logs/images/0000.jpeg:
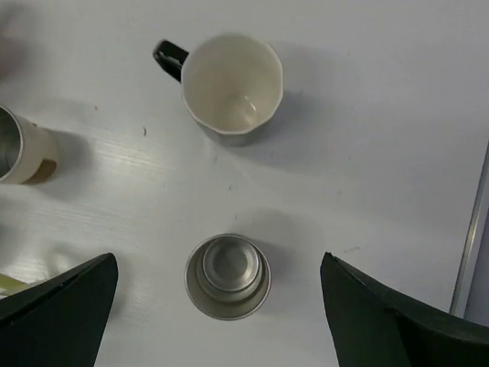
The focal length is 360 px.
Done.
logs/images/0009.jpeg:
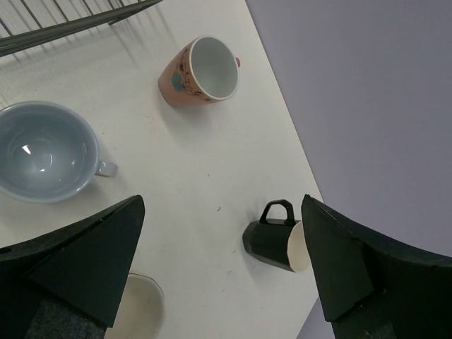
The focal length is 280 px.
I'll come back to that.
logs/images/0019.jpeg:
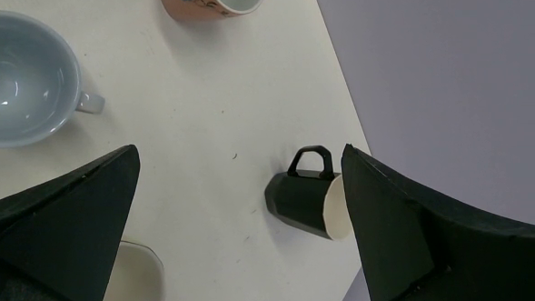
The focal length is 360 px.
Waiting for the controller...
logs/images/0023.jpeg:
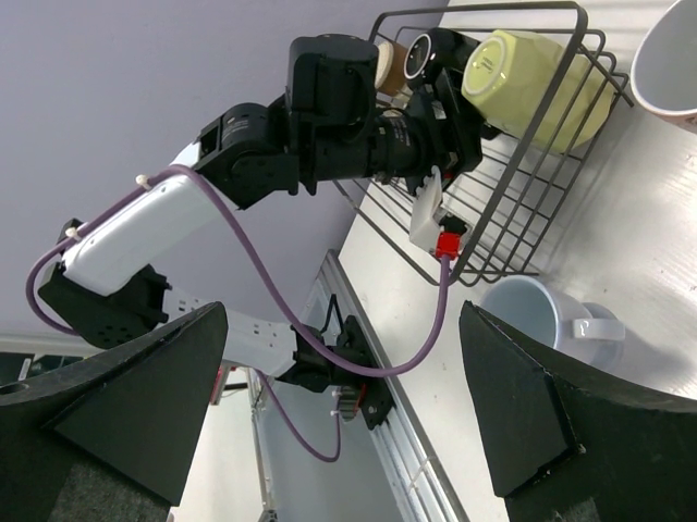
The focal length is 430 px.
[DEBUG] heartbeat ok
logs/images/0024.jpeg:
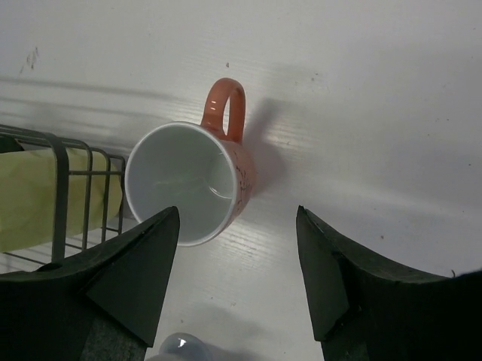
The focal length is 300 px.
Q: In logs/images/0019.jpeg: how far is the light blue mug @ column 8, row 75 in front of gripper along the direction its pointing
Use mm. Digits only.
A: 117
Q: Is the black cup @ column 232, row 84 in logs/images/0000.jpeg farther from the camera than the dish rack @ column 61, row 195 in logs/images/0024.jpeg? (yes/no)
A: yes
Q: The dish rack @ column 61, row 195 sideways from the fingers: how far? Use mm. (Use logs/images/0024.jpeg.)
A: left by 125
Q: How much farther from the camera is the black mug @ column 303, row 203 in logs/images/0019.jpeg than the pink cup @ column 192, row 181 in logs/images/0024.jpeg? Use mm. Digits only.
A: 193
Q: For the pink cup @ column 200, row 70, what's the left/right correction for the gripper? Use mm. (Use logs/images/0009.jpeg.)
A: left by 40
